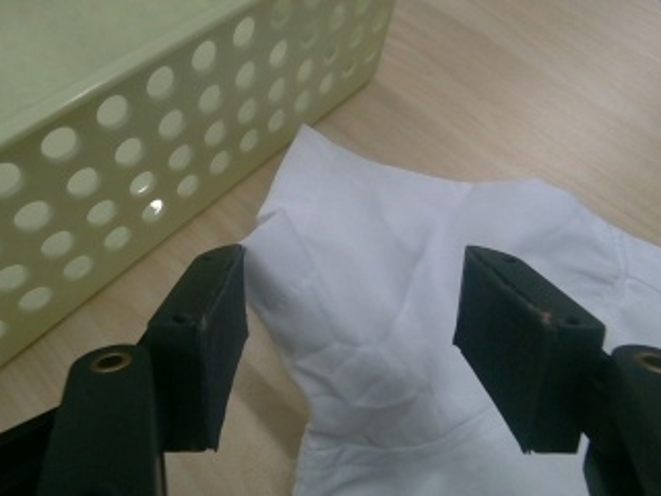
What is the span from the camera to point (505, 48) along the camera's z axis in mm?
249

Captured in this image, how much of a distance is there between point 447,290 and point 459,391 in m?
0.037

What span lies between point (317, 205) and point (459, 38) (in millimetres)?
147

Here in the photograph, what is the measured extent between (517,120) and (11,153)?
0.685 feet

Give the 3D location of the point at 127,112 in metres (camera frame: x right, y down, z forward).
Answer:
(-0.052, -0.035, 0.113)

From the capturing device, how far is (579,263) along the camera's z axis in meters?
0.183

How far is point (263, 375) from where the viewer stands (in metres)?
0.150

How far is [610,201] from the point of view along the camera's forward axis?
20.2 centimetres

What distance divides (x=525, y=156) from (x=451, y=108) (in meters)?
0.042

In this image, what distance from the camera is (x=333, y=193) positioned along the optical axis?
17.7cm

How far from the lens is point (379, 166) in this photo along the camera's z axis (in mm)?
197

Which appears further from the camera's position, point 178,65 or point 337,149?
point 337,149

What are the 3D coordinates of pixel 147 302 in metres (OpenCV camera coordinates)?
(-0.066, 0.020, 0.158)

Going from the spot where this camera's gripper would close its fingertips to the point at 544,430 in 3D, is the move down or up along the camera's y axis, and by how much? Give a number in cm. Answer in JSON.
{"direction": "down", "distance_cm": 2.3}

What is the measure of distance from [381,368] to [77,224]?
98 mm

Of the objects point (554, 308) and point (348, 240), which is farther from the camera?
point (348, 240)

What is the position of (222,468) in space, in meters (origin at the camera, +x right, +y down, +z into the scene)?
(-0.033, 0.067, 0.135)

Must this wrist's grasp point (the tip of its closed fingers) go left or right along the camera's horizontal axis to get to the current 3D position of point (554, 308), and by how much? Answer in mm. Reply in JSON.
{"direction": "right", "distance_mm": 33}

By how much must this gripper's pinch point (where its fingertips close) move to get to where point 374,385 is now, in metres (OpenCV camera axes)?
(0.009, 0.034, 0.022)

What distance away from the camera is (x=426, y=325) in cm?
15.6

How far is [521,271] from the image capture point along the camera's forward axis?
0.089 metres

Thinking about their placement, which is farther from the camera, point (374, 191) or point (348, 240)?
point (374, 191)

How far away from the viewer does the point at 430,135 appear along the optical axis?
21.1 centimetres

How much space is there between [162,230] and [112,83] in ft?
0.227

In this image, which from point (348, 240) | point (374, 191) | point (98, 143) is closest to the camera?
point (98, 143)

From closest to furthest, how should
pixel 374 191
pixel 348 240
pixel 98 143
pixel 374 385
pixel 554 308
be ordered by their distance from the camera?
1. pixel 554 308
2. pixel 98 143
3. pixel 374 385
4. pixel 348 240
5. pixel 374 191

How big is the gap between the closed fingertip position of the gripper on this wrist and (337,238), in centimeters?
5.4
